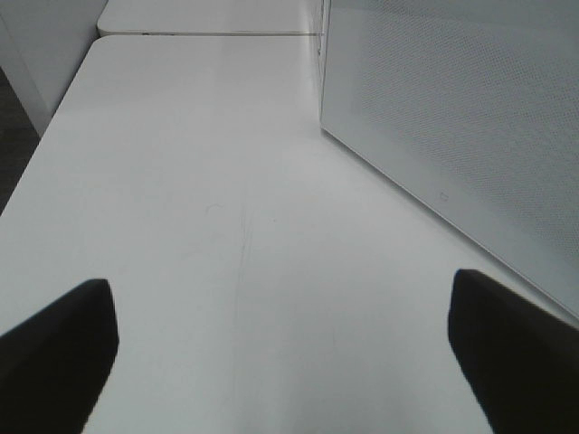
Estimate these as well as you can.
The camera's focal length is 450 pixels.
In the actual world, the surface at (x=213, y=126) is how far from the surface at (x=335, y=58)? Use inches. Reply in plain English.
The distance from the surface at (x=213, y=126) to the surface at (x=335, y=58) is 7 inches.
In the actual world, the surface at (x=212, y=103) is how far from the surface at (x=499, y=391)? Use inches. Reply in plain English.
The distance from the surface at (x=212, y=103) to the surface at (x=499, y=391) is 21 inches.
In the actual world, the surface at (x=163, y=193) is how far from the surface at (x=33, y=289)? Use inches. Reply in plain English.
The distance from the surface at (x=163, y=193) to the surface at (x=33, y=289) is 6 inches.
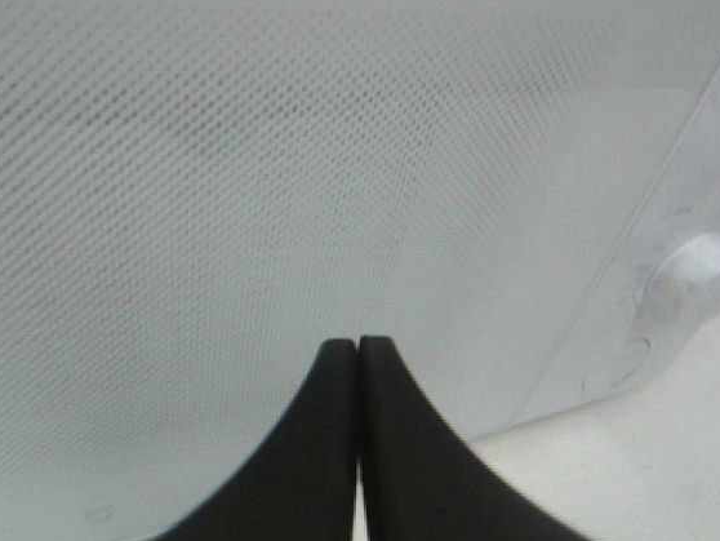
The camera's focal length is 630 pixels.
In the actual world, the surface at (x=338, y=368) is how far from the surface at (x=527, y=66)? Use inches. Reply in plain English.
The distance from the surface at (x=338, y=368) to the surface at (x=527, y=66) is 4 inches.
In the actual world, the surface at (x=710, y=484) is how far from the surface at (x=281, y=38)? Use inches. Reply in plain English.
The distance from the surface at (x=710, y=484) to the surface at (x=281, y=38) is 13 inches.
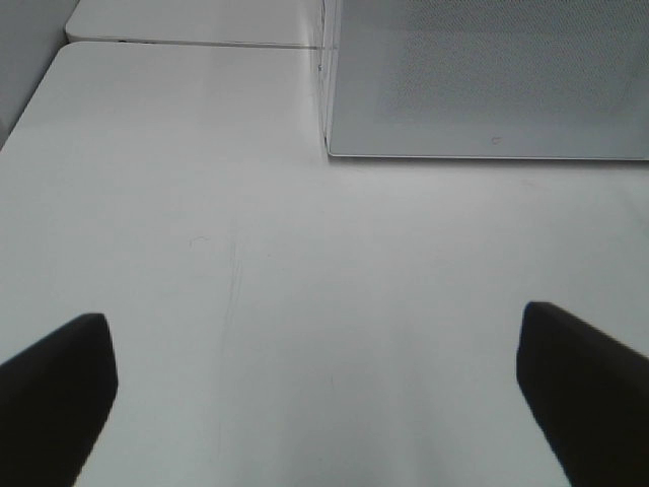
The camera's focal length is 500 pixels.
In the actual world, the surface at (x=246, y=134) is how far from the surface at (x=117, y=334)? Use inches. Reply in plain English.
The distance from the surface at (x=246, y=134) to the surface at (x=117, y=334) is 11 inches.
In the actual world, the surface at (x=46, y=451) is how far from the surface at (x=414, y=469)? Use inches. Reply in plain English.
The distance from the surface at (x=46, y=451) to the surface at (x=414, y=469) is 12 inches.
